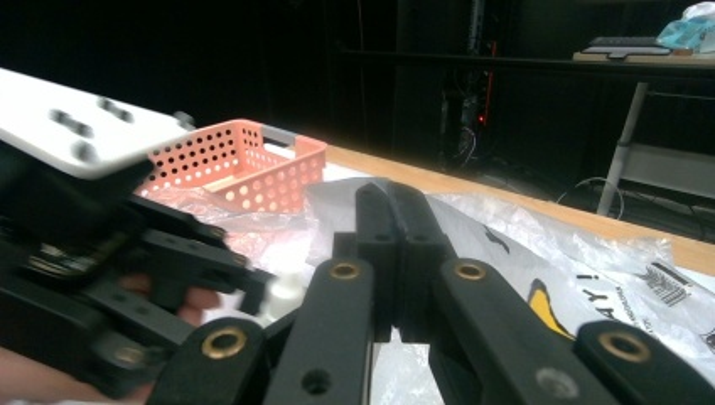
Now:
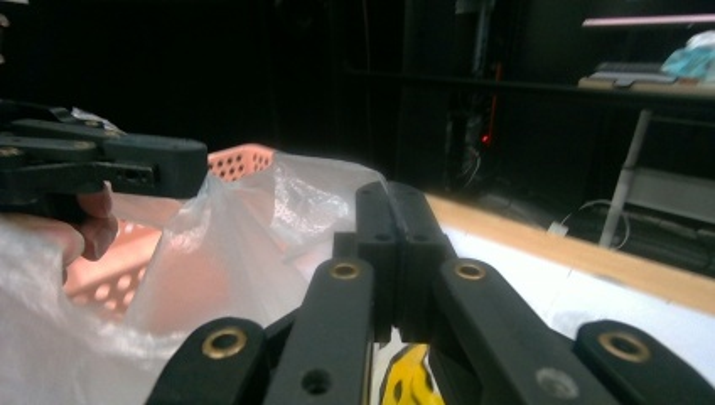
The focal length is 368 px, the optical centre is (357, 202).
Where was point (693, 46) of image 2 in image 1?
[689, 16]
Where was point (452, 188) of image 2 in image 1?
[449, 168]
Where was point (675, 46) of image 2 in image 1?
[670, 18]
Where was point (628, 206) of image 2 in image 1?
[623, 183]
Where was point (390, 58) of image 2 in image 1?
[383, 36]
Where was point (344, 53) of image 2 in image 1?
[337, 32]
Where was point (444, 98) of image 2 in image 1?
[439, 77]
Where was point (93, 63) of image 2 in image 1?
[80, 43]
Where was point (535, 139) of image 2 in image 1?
[531, 117]
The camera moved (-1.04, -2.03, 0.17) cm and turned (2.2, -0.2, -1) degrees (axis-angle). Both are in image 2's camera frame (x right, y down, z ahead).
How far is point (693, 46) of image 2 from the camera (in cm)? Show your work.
Match in image 1: (689, 16)
Lens distortion: small
Corrected for the turn = (689, 16) rotated by (-2.2, 0.2, 1) degrees = (688, 39)
Disparity in y = 39 - 46 = -7 px, too small to triangulate
Depth ≈ 98.2 cm
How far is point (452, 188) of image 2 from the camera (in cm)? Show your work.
Match in image 1: (449, 168)
Lens distortion: small
Corrected for the turn = (449, 168) rotated by (-2.2, 0.2, 1) degrees = (451, 184)
Disparity in y = 184 - 188 = -4 px, too small to triangulate
Depth ≈ 199.1 cm
